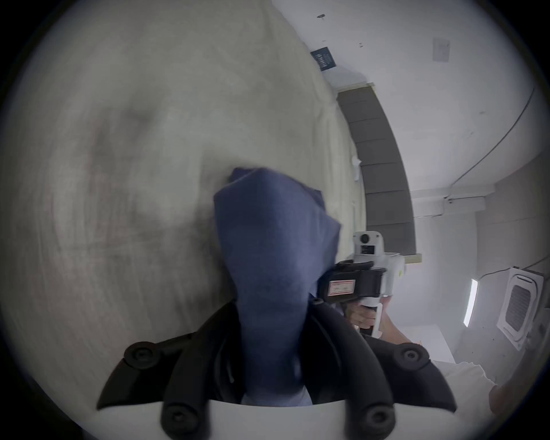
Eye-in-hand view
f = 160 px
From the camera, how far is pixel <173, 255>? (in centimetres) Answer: approximately 6.7 centimeters
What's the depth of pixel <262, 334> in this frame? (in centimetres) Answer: approximately 7.1 centimeters
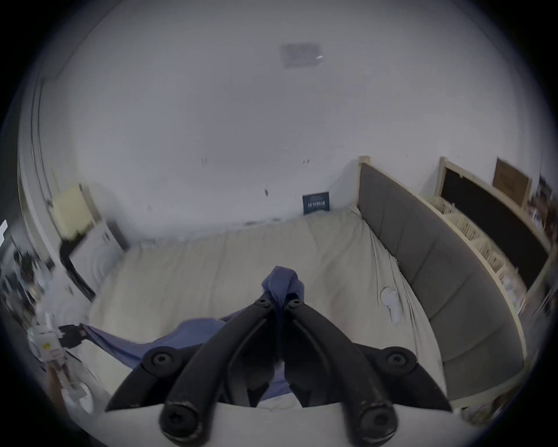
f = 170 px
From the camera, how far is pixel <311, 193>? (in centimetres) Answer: approximately 104.6 centimeters
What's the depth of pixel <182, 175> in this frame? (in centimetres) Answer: approximately 94.5 centimeters
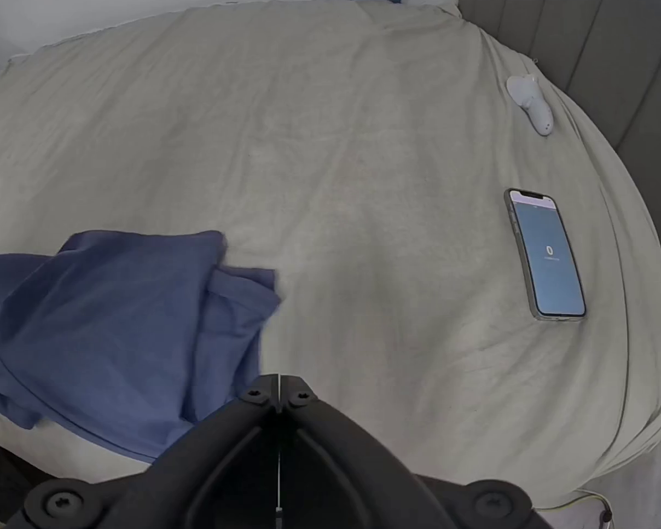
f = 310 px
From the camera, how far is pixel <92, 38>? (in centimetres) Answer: approximately 59.9 centimeters
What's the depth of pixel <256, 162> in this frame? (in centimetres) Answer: approximately 30.4 centimeters
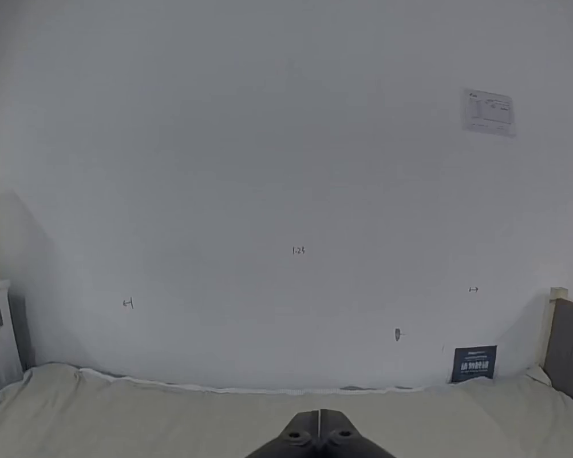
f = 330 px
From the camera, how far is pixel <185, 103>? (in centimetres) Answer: approximately 107.3 centimeters
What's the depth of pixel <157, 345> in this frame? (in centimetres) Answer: approximately 109.3 centimeters
